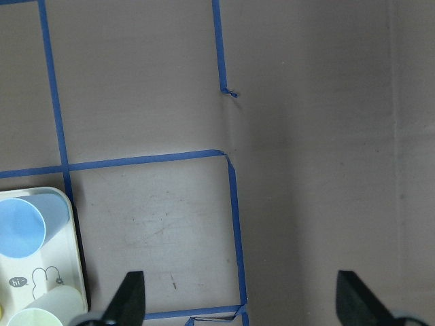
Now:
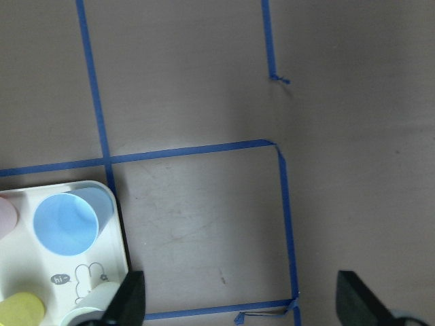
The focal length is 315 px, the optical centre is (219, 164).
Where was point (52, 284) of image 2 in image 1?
[10, 287]
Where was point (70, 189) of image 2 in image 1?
[28, 194]
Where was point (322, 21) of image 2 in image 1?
[269, 40]
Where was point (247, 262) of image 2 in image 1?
[198, 268]
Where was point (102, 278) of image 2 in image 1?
[57, 282]
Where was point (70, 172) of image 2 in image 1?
[29, 179]
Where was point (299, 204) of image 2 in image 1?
[248, 212]
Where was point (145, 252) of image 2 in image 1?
[100, 257]
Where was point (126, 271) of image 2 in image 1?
[81, 275]
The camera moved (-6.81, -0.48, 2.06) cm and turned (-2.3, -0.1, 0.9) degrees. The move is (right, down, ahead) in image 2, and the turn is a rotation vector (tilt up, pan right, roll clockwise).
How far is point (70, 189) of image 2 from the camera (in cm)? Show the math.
Same point in image 1: (28, 194)
Lens distortion: small
Without the rotation = (28, 194) rotated by (2.3, 0.1, -0.9) degrees = (30, 184)
Disparity in x = 30 − 70 = -40 px
Pixels from centre = 30 − 219 = -189 px
Depth = (focal length × move right − pixels from centre × move ahead) / disparity = (315 × (-6.81) − (-189) × 2.06) / (-40) = (-2145.15 − (-389.34)) / (-40) = -1755.81 / (-40) = 43.9 cm
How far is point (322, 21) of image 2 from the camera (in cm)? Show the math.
Same point in image 1: (269, 40)
Lens distortion: small
Without the rotation = (269, 40) rotated by (2.3, 0.1, -0.9) degrees = (268, 24)
Disparity in x = 268 − 322 = -54 px
Pixels from centre = 268 − 219 = 49 px
Depth = (focal length × move right − pixels from centre × move ahead) / disparity = (315 × (-6.81) − 49 × 2.06) / (-54) = (-2145.15 − 100.94) / (-54) = -2246.09 / (-54) = 41.6 cm
